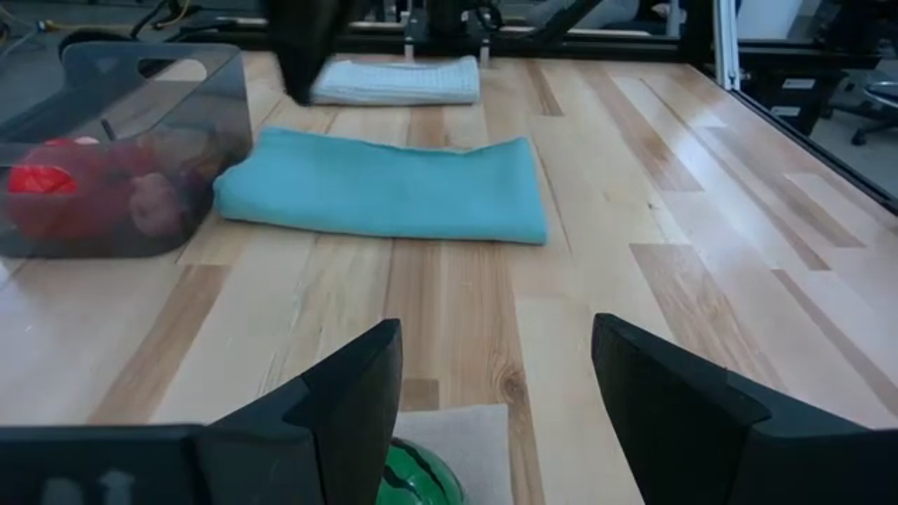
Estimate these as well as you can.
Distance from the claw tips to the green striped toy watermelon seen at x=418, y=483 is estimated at 4.8 centimetres.
